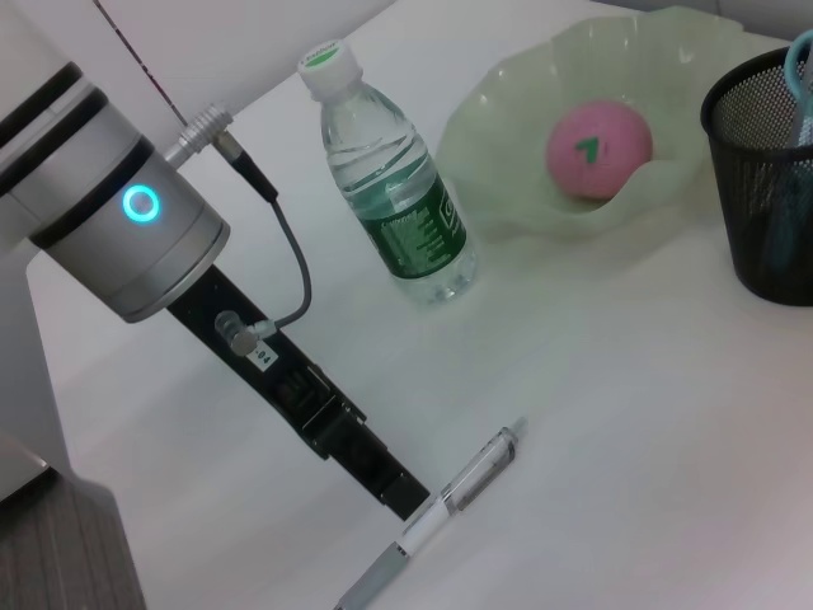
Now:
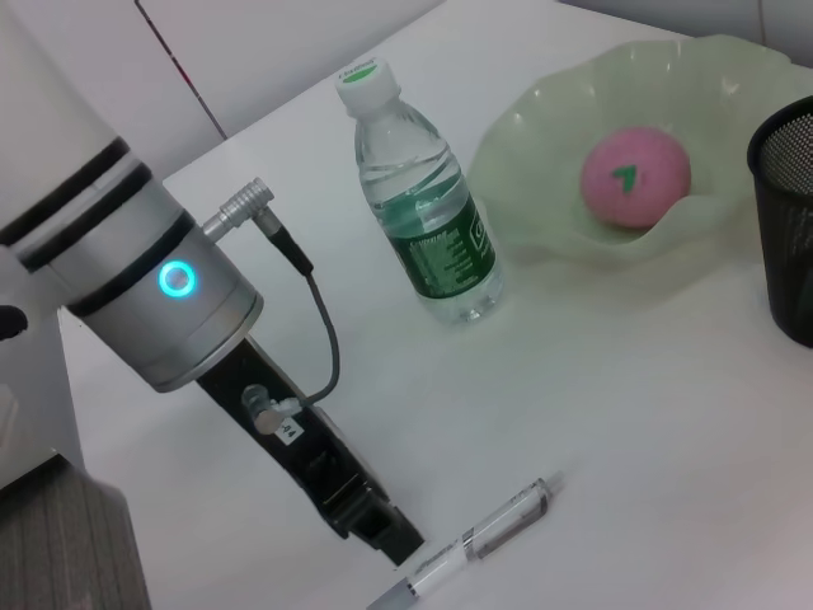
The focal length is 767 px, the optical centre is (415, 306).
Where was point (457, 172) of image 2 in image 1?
[425, 152]
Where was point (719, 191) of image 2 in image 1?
[680, 158]
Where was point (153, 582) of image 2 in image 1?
[146, 573]
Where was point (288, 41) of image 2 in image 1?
[253, 39]
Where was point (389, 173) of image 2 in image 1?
[357, 156]
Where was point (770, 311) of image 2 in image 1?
[734, 270]
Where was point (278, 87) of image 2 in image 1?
[246, 85]
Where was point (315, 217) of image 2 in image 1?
[289, 210]
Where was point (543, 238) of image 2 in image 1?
[511, 212]
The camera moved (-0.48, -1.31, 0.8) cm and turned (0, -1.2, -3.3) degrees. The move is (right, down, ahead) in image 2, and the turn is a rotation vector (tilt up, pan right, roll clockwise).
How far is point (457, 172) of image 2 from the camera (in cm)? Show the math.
In image 1: (425, 152)
Lens distortion: small
Corrected for the turn = (425, 152) rotated by (0, 1.2, 3.3) degrees = (450, 153)
Shift in y = 153 - 172 = -19 px
Pixels from centre = 153 - 306 = -153 px
Depth = (focal length × move down - pixels from centre × move ahead) / shift = (767 × (-1.31) - (-153) × 0.8) / (-19) = (-1004.77 - (-122.4)) / (-19) = -882.37 / (-19) = 46.4 cm
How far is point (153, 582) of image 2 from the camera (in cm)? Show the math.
In image 1: (146, 573)
Lens distortion: small
Corrected for the turn = (146, 573) rotated by (0, 1.2, 3.3) degrees = (149, 556)
Shift in y = 556 - 582 = -26 px
Pixels from centre = 556 - 306 = 250 px
Depth = (focal length × move down - pixels from centre × move ahead) / shift = (767 × (-1.31) - 250 × 0.8) / (-26) = (-1004.77 - 200) / (-26) = -1204.77 / (-26) = 46.3 cm
